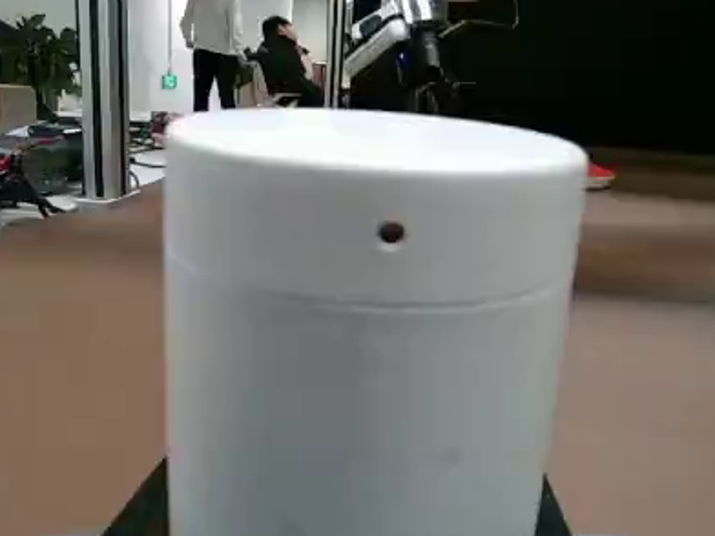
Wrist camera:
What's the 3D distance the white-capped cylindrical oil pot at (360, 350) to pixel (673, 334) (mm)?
Roughly 508 millimetres.
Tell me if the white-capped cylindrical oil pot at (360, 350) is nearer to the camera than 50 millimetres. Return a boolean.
False
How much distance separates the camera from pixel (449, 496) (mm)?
Roughly 92 millimetres.
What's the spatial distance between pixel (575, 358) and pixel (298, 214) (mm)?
Roughly 428 millimetres.
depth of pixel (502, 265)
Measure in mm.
Roughly 85 millimetres.
